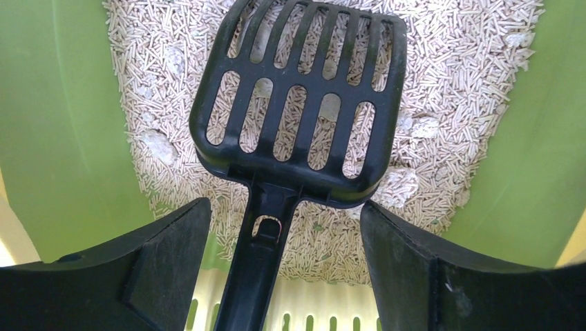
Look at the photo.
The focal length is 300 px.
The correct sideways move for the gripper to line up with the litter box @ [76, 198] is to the left.
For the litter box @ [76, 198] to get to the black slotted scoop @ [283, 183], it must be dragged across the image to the right.
